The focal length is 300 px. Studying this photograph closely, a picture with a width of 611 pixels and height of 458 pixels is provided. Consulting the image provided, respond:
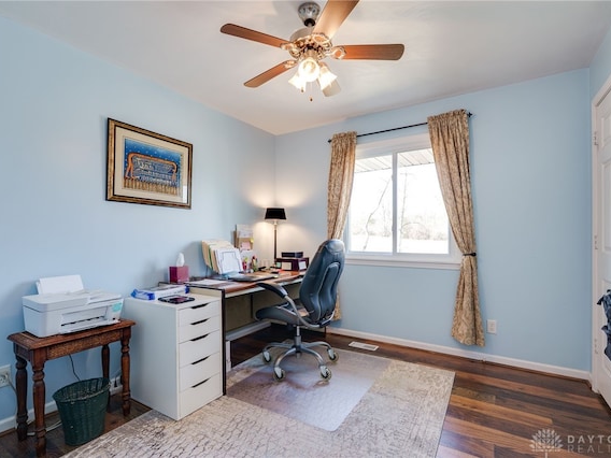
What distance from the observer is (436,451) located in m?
1.57

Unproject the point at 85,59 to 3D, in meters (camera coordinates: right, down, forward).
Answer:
(-1.54, -1.19, 2.10)

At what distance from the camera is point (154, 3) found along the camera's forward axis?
1.67m

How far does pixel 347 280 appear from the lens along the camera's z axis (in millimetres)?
3363

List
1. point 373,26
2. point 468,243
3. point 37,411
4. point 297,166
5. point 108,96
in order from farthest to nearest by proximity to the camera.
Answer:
point 297,166 > point 468,243 > point 108,96 > point 373,26 > point 37,411

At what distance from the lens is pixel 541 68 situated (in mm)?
2336

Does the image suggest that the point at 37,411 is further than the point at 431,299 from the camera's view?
No

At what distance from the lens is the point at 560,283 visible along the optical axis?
94.2 inches

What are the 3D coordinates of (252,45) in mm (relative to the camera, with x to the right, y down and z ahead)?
(-363, -1252, 2043)

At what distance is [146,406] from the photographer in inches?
78.1

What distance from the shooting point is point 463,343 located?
2708 millimetres

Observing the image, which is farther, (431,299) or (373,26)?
(431,299)

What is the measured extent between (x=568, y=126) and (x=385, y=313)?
2.24m

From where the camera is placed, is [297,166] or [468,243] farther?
[297,166]

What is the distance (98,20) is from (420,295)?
3.27 meters

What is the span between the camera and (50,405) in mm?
1904

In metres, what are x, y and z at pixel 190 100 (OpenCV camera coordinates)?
(-1.09, -1.22, 2.84)

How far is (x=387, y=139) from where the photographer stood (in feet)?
10.4

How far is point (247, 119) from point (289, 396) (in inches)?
110

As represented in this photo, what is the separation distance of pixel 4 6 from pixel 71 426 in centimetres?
236

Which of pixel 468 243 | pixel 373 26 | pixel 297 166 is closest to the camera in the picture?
pixel 373 26

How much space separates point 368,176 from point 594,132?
6.02ft

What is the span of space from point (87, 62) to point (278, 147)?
2.19 m
